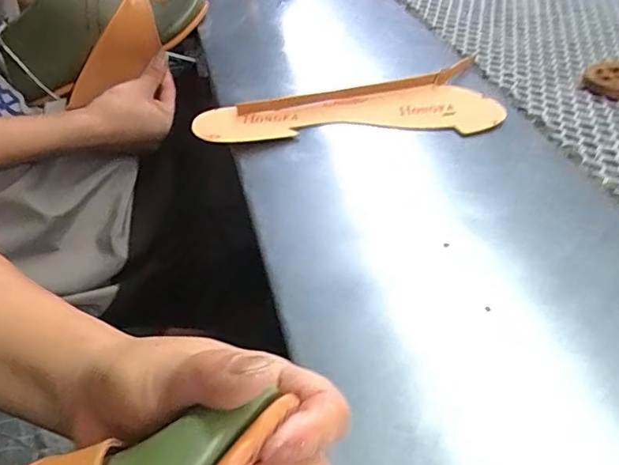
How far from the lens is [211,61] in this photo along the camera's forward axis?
1.636 ft

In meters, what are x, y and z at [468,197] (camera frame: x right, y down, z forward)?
(0.107, -0.024, 0.354)

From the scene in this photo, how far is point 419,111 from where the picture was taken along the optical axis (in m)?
0.424

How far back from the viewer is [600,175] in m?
0.426

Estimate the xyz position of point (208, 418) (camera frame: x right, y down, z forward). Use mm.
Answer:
(-33, 60, 163)

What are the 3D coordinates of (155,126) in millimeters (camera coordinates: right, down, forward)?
(-165, -113, 535)

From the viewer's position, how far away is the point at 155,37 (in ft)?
1.844

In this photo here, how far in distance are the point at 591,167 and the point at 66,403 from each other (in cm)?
41.8

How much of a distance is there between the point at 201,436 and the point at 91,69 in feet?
1.680

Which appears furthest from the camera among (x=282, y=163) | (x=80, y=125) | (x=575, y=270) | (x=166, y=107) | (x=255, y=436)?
(x=166, y=107)

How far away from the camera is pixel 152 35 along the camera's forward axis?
56.2cm

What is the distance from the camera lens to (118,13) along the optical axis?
562 mm

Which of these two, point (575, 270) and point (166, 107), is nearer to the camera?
point (575, 270)

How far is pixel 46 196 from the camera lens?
499mm

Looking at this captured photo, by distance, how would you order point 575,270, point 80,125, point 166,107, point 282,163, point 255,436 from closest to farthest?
point 255,436
point 575,270
point 282,163
point 80,125
point 166,107

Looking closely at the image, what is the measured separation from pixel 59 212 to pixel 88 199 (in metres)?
0.036

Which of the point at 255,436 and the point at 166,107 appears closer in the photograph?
the point at 255,436

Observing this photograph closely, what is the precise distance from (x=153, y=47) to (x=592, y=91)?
1.491 feet

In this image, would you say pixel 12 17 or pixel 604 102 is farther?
pixel 12 17

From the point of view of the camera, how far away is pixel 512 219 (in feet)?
1.109

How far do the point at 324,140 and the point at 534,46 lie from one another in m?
0.349

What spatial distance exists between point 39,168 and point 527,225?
44.8 cm

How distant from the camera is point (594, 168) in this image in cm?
43.2
